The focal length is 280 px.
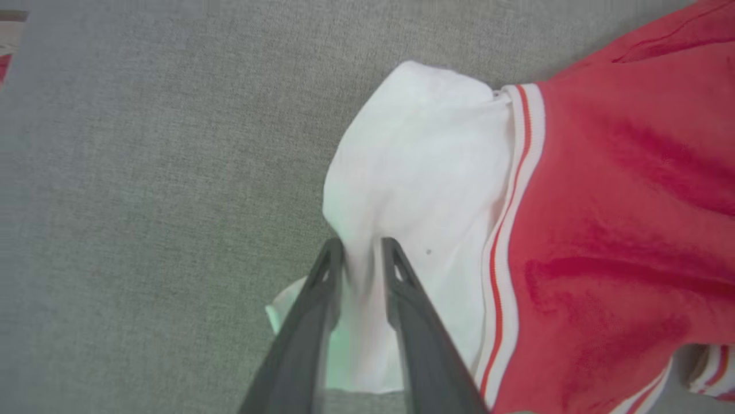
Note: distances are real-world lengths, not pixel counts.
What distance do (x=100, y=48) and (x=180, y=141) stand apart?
0.082 meters

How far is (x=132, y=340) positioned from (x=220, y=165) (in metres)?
0.101

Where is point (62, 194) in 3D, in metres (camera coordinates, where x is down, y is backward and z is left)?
(-0.014, -0.146, 0.167)

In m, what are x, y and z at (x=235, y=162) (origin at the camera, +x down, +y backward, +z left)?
(-0.031, -0.150, 0.070)

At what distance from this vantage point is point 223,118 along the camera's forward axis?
0.502ft

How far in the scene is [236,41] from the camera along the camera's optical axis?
0.159 m

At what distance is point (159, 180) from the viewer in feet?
0.484

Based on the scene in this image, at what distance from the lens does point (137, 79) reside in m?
0.154

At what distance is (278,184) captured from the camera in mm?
150

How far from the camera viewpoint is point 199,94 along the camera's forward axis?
0.505 feet

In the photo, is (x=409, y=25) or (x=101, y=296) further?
(x=409, y=25)

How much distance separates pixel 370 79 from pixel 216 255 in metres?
0.128

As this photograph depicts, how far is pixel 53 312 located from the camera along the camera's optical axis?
0.456 ft

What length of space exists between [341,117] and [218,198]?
0.259ft

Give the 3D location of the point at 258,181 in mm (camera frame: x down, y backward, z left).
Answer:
(-20, -150, 58)

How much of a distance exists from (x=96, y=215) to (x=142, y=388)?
9.4cm

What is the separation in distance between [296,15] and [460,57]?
100 mm

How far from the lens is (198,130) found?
152mm

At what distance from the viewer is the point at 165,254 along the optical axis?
0.471 feet
